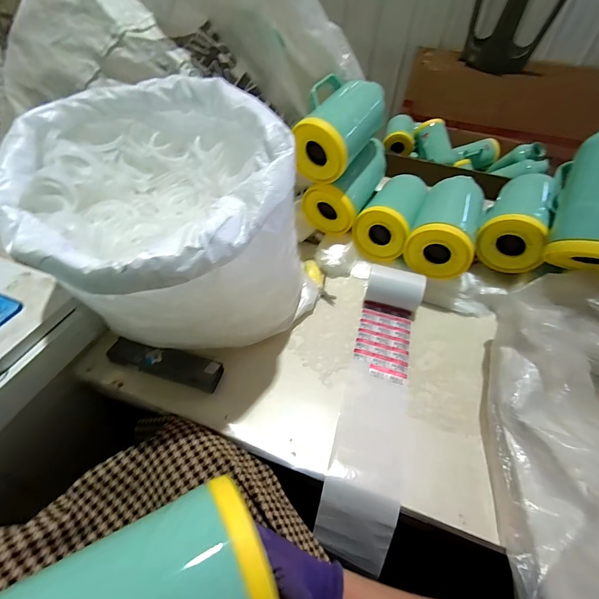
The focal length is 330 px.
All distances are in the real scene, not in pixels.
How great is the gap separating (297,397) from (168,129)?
0.500 m

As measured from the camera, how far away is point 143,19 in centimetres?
62.0

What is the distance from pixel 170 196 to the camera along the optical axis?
0.533m

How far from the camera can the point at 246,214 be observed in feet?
1.239

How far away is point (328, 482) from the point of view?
0.485 meters

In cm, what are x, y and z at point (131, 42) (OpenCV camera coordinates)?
(-30.5, -46.8, 60.6)

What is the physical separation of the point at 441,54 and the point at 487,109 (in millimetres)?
506

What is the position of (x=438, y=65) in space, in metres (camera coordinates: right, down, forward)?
(0.749, -1.260, 1.793)

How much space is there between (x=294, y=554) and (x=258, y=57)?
821 millimetres

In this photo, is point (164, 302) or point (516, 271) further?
point (516, 271)

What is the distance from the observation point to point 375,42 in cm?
214.1

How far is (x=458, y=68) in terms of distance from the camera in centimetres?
178.3

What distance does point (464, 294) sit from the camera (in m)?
0.726

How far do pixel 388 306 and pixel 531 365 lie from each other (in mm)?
278

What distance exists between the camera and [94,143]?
1.649 ft

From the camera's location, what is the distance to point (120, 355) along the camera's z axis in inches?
22.73

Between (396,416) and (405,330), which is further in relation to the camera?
(405,330)

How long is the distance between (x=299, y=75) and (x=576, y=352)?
734mm

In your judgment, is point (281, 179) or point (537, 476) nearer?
point (281, 179)

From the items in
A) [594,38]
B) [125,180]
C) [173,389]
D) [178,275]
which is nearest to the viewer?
[178,275]

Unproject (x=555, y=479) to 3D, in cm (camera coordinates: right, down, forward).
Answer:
(35.1, 24.6, 45.5)

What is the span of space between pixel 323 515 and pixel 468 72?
2.178 meters

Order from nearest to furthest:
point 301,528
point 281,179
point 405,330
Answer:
point 281,179 → point 301,528 → point 405,330
